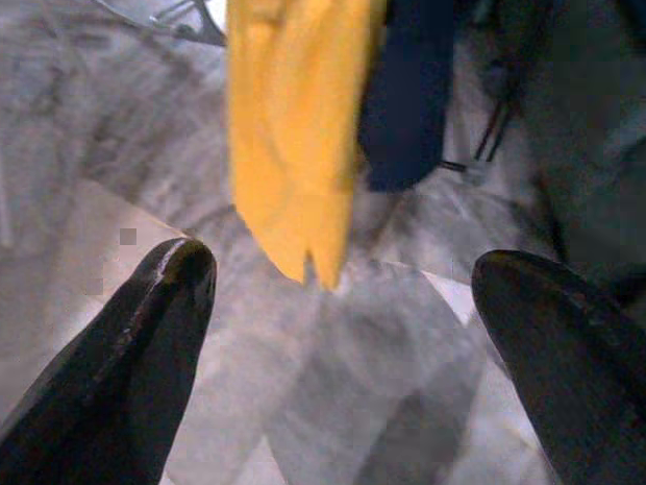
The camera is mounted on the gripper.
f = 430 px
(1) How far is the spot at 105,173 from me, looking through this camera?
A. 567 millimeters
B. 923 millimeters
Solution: B. 923 millimeters
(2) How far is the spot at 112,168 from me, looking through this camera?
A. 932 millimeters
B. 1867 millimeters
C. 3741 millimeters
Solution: A. 932 millimeters
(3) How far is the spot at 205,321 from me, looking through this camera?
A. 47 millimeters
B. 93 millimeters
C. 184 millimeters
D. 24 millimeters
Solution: B. 93 millimeters
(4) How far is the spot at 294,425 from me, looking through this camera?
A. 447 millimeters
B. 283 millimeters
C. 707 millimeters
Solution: C. 707 millimeters
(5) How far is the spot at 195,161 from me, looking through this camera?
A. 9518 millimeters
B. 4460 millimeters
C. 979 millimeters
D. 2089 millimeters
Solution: C. 979 millimeters
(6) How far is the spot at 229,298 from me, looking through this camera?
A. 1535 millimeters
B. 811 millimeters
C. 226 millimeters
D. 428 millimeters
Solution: B. 811 millimeters
